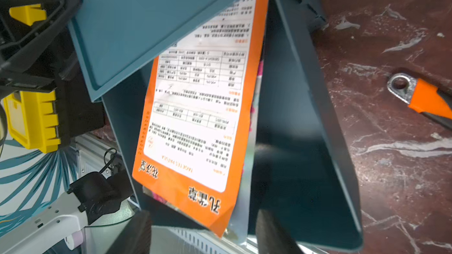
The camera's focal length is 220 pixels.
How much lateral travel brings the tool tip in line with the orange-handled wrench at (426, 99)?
Right 23.5 cm
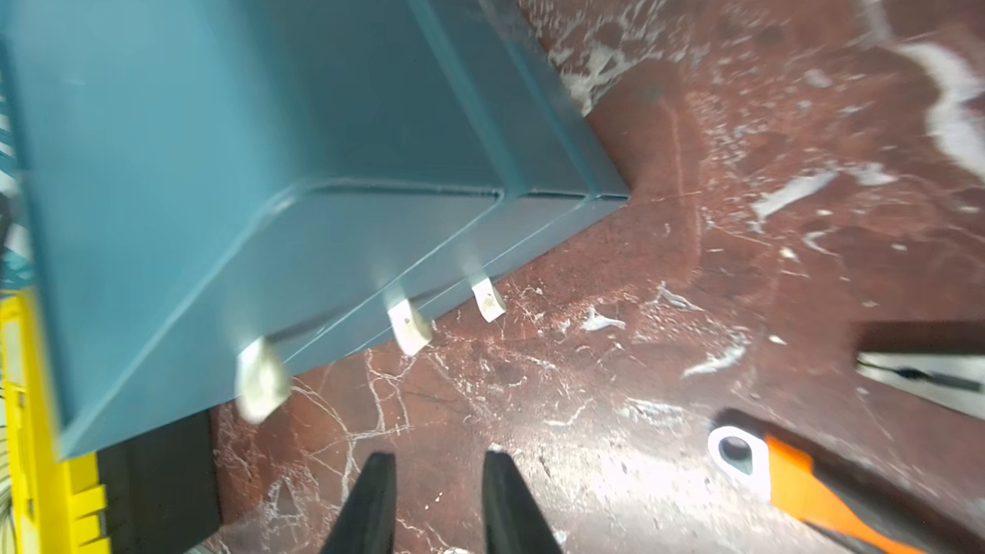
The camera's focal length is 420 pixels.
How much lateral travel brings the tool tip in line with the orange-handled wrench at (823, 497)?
Right 17.3 cm
